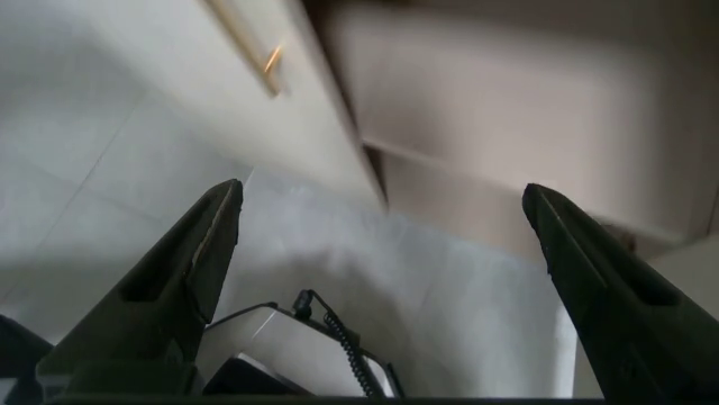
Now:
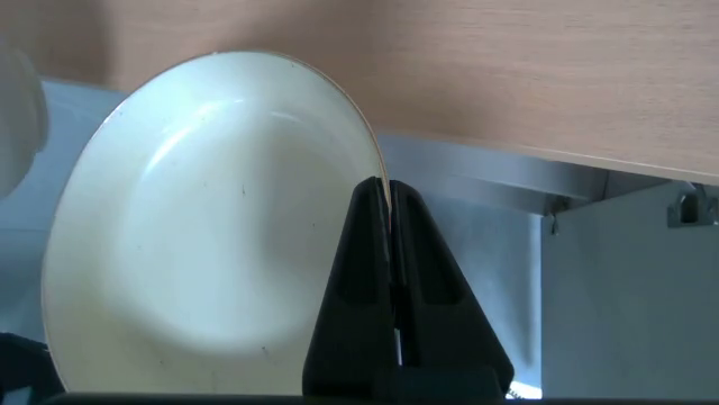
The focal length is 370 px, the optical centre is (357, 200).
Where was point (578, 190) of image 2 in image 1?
[670, 231]
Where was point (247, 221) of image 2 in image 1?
out of view
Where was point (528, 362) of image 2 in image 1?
out of view
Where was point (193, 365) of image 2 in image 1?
out of view
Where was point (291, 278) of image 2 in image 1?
out of view
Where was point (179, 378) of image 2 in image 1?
out of view
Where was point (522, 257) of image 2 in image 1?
[552, 338]
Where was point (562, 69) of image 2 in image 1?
out of view
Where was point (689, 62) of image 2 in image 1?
out of view
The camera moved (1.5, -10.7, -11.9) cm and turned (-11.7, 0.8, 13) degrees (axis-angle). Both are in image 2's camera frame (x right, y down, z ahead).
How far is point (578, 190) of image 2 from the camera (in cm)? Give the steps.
Match in image 1: (670, 231)
Lens distortion: small
Without the rotation = (670, 231) rotated by (11.7, -0.8, -13) degrees = (659, 84)
Parallax in y = 84 - 190 = -106 px
Pixels from centre = 84 - 200 = -116 px
Depth = (focal length · move down - pixels from centre · move ahead) / parallax = (370 · (-10.7) - (-116) · (-11.9)) / (-106) = (-3959 - 1380.4) / (-106) = -5339.4 / (-106) = 50.4 cm
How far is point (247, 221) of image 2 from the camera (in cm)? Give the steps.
Match in image 1: out of view, so can't triangulate
Depth by eye ≈ 16.9 cm
